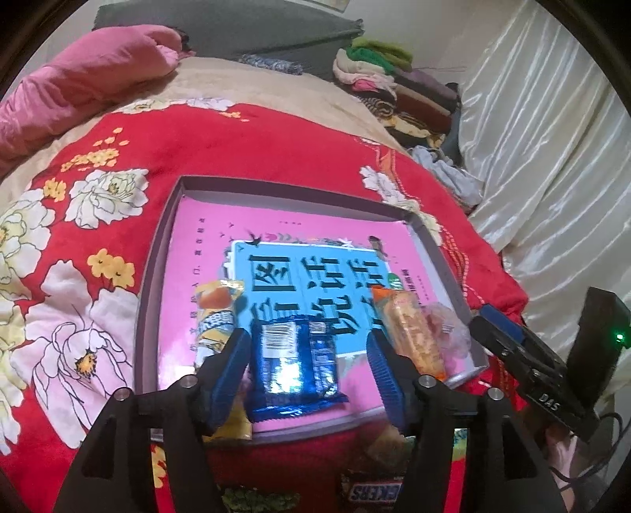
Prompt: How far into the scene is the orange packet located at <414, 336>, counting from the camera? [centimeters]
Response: Approx. 18.7cm

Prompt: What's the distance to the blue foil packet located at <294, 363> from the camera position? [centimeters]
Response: Approx. 14.8cm

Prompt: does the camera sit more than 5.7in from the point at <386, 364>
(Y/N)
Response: N

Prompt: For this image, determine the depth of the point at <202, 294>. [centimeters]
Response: Approx. 15.8cm

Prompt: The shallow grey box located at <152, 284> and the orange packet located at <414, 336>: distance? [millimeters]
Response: Approx. 210mm

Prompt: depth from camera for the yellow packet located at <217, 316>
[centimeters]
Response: Approx. 14.4cm

